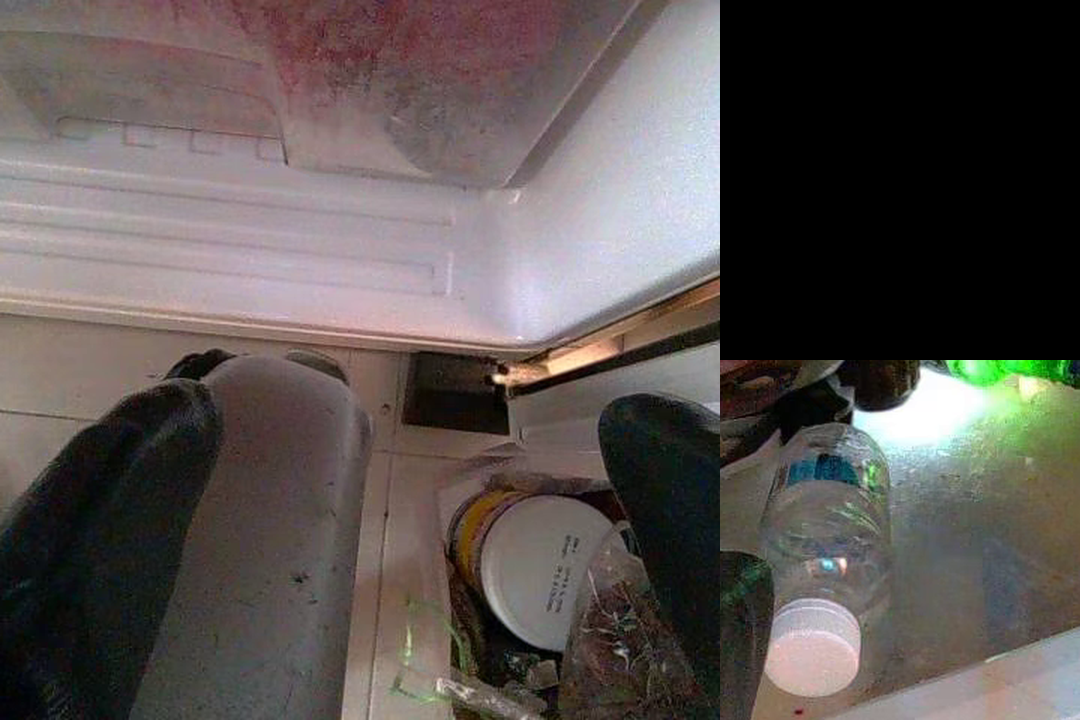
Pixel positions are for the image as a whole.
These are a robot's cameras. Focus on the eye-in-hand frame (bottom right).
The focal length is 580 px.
The z-distance from the camera to the point at (1032, 363) is 399 millimetres.
The camera sees the point at (796, 531) at a depth of 207 millimetres.
Seen from the camera, of the point at (744, 371) and the point at (1053, 661) the further one is the point at (744, 371).
Between the point at (959, 407) and the point at (788, 545), the one that lies farther from the camera is the point at (959, 407).
